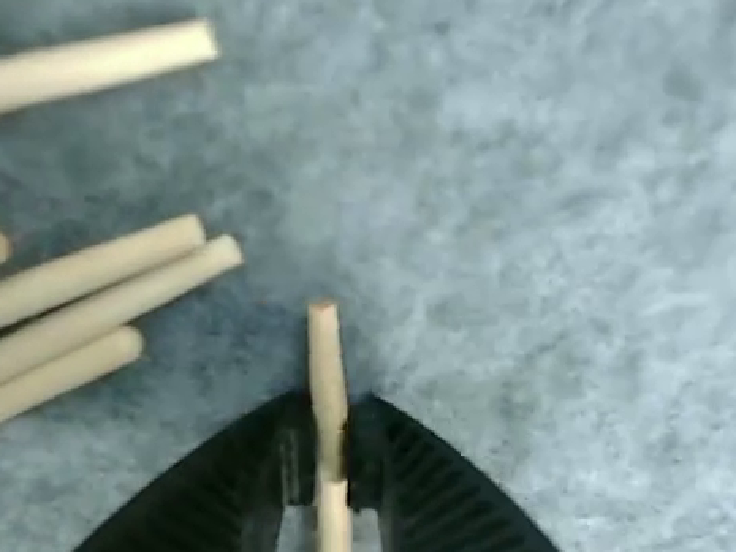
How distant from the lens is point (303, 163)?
0.087 m

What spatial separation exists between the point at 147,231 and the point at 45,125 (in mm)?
17

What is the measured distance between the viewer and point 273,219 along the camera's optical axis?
0.298ft

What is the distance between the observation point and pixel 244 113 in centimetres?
8.3

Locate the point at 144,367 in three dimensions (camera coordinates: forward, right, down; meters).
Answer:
(0.103, -0.032, 0.013)

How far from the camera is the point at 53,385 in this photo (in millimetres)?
102

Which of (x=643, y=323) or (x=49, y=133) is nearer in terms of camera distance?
(x=49, y=133)

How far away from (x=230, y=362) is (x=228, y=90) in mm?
40

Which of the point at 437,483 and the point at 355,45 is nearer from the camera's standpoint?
the point at 355,45

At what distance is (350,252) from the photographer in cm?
9.4

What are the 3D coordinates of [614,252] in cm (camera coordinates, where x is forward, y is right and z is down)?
(9.7, 3.3, -0.3)

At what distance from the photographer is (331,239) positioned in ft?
0.305

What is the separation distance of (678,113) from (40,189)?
0.258ft

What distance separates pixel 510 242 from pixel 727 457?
0.202ft

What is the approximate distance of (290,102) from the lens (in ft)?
0.273

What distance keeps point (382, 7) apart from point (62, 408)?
0.073 metres

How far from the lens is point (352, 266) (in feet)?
0.314

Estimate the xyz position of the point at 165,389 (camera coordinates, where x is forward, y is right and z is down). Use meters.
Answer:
(0.105, -0.030, 0.017)

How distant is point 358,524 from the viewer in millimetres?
129

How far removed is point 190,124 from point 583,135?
0.048 meters
